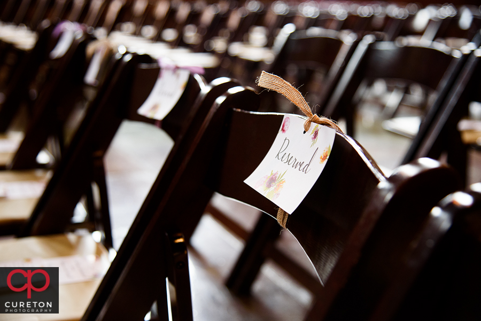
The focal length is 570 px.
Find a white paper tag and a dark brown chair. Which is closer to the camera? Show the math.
White paper tag: pixel (292, 162), depth ≈ 69.3 cm
Dark brown chair: pixel (227, 178), depth ≈ 78.8 cm
Depths: 69.3 < 78.8
Closer: white paper tag
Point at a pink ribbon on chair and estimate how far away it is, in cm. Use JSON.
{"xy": [66, 27], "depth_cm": 161.0}
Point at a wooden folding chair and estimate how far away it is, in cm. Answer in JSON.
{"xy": [306, 64], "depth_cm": 158.0}
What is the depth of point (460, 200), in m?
0.51
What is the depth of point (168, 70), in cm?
96.0
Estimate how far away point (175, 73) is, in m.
0.95
